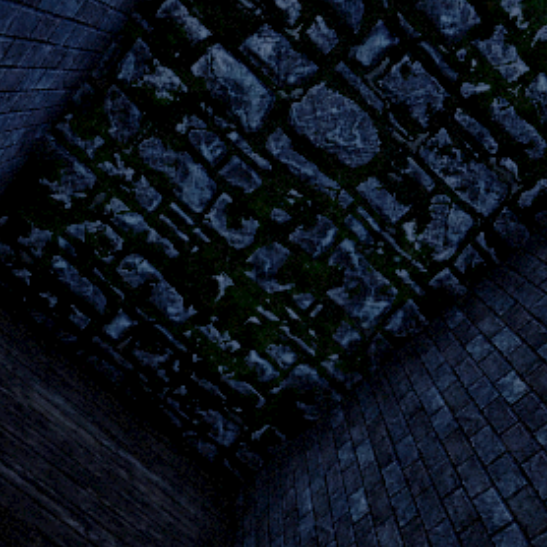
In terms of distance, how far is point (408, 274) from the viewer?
21.1 ft

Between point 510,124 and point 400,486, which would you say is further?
point 510,124

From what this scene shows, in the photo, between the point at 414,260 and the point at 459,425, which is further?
the point at 414,260

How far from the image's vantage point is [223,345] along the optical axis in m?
6.58

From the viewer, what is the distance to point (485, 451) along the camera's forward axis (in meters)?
4.54

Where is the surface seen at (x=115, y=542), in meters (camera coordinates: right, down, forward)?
(-1.30, 2.21, 4.79)

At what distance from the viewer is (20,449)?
478 cm

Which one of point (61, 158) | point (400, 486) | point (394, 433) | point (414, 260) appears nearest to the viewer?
point (400, 486)

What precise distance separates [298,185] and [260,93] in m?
0.89

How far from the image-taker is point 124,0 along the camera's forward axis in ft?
16.9

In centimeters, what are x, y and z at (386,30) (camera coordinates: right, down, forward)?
(90, -199, 586)

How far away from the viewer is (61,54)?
4595 millimetres

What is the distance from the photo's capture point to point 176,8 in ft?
18.8

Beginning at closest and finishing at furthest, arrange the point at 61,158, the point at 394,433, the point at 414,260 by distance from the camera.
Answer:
the point at 394,433
the point at 61,158
the point at 414,260

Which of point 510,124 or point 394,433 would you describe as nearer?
point 394,433

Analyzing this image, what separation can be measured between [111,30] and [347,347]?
3.69m

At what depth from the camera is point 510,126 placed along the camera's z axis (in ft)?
20.1

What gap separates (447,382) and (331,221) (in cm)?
185

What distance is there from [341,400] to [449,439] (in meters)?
1.95

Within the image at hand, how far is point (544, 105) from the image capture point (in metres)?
6.08

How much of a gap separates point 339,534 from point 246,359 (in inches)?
86.0

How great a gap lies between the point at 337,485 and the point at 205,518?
4.80 feet

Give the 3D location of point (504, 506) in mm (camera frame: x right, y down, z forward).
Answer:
(1425, 1482, 4018)
